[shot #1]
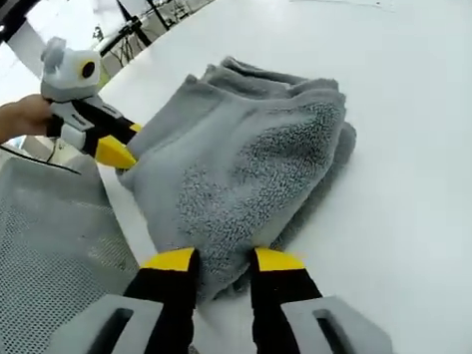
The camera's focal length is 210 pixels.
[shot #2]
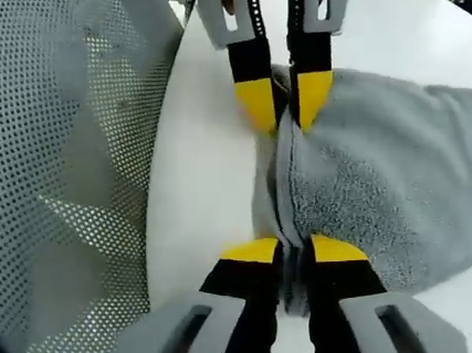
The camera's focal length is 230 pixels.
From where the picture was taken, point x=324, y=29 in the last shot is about 101 millimeters away.
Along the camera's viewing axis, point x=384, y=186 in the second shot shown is 127 millimeters out.
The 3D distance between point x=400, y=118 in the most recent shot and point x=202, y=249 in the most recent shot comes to 166 millimeters.
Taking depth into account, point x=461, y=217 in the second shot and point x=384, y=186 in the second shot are 85 millimeters apart.
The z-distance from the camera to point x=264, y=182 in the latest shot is 145 millimeters.
